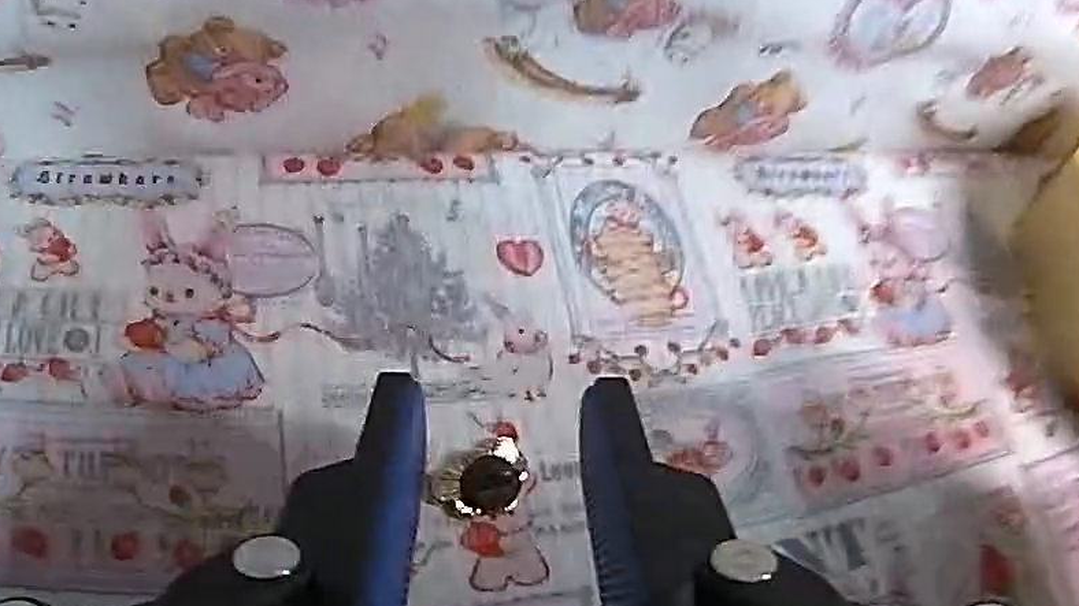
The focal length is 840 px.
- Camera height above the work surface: 14.9 centimetres.
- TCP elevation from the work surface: 2.8 centimetres.
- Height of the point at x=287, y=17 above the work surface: 4.1 centimetres.
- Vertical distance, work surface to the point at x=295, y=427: 0.0 centimetres.
